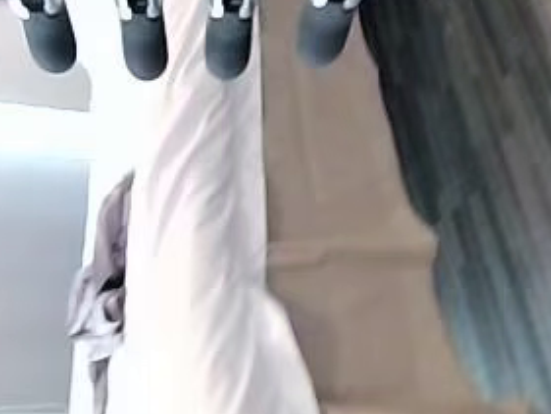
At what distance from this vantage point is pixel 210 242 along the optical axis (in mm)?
616

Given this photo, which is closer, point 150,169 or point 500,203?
point 150,169

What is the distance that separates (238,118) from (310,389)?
0.998ft

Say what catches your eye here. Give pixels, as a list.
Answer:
- garment (102, 275)

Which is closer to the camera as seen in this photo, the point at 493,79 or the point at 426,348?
the point at 426,348

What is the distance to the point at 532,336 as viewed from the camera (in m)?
0.839

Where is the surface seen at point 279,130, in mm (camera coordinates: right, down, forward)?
(4, -90, 730)

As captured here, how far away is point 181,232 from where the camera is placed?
2.046 feet

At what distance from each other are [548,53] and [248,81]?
0.379m

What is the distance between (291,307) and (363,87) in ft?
1.061

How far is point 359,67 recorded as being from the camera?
2.666 ft

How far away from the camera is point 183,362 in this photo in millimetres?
570

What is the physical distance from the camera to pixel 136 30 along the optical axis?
7.13 inches

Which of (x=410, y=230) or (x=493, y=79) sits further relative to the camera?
(x=493, y=79)

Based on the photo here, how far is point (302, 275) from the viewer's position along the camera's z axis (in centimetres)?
63.7

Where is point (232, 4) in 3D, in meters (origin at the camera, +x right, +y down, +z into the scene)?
(-0.012, -0.055, 0.163)

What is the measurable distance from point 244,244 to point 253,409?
0.158 m

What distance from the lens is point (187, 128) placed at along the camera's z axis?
686mm
